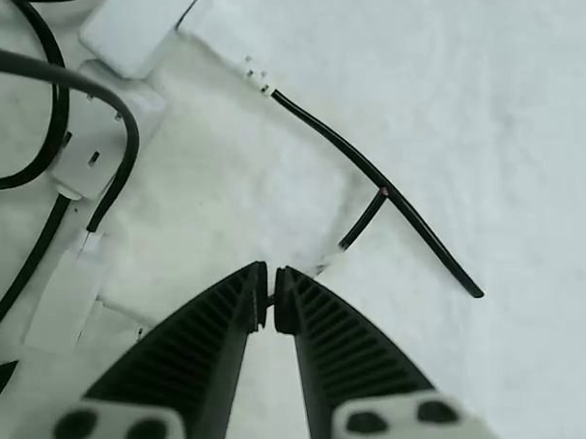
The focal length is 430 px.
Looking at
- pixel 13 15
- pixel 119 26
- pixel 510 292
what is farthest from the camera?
pixel 510 292

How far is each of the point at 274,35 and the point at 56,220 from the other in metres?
0.12

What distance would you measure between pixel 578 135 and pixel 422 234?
0.07m

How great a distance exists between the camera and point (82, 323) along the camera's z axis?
0.632 ft

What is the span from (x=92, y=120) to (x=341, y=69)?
0.10 m

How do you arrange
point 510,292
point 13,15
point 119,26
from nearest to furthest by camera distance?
point 119,26
point 13,15
point 510,292

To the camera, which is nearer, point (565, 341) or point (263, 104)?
point (263, 104)

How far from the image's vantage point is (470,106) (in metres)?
0.17

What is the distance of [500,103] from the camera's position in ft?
0.57

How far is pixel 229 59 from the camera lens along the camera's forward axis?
16.7 cm

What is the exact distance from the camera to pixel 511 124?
6.97 inches

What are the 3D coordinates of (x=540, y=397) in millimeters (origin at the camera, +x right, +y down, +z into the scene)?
(122, 88, 214)

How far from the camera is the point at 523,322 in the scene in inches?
7.96

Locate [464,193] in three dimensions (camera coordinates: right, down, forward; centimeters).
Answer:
(7.3, -1.1, 18.6)

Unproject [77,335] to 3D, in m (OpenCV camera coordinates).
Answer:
(-0.094, 0.051, 0.192)

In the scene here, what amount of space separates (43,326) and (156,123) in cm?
9.9

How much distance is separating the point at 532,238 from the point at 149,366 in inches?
6.66

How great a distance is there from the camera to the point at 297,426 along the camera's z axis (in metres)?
0.22

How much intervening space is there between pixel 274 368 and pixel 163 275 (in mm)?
71

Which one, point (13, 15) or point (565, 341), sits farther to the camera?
point (565, 341)

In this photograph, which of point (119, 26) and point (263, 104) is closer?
point (119, 26)

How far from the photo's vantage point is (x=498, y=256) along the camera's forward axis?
19.3 centimetres

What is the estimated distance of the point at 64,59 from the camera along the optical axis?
0.17 m
